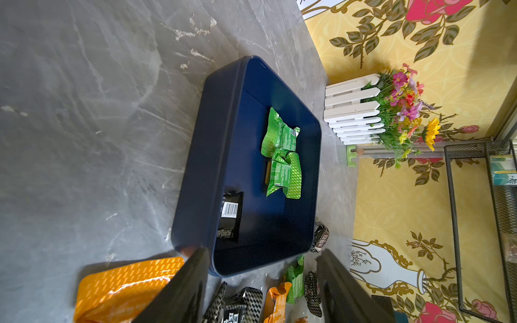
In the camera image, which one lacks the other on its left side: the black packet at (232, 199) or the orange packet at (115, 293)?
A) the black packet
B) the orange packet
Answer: B
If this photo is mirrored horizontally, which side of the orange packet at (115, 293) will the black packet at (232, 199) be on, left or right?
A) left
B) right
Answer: A
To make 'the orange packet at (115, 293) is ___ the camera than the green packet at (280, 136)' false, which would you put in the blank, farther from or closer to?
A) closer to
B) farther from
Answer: B
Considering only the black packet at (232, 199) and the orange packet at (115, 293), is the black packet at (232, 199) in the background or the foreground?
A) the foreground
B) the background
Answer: B
